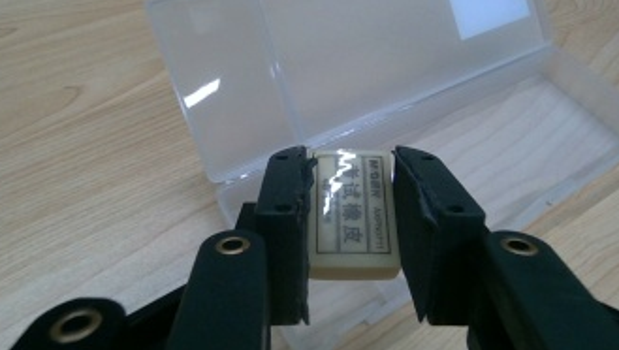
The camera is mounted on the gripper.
How much distance separates the camera from the eraser at (352, 215)? Roughly is fine. Write numbers in words. ten centimetres
What's the camera depth reading for the spot at (40, 29)? Roughly is fine. Write numbers in words. twenty-three centimetres
What distance is there between the spot at (523, 155) and the eraser at (352, 215)? Roughly is fine. Write numbers in words. fifteen centimetres
Compared with the spot at (446, 55), is the spot at (418, 219) farther from the camera? Answer yes or no. no
Camera-to-spot at (523, 155) range? Roughly is fine. Write numbers in words. twenty-one centimetres
For this image, determine the depth of the spot at (4, 111). Roughly is fine. Write numbers in words. twenty centimetres
